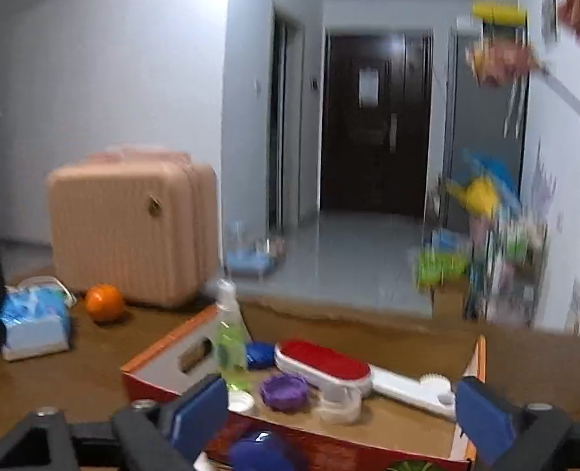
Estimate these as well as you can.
Estimate the distance that separates the surface at (511, 373) and the surface at (554, 124). Reply in plain English.
Answer: Around 1.84 m, point to point.
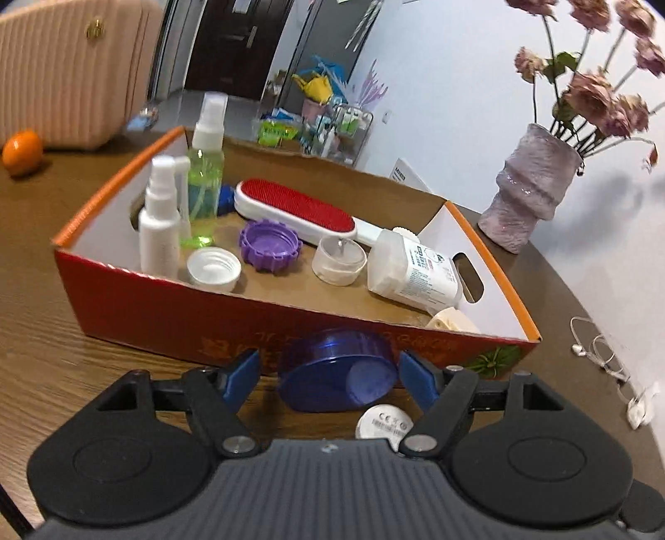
Estimate the distance that separates the surface at (201, 464) and the surface at (546, 160). Reply in plain English.
Answer: Around 0.58 m, point to point.
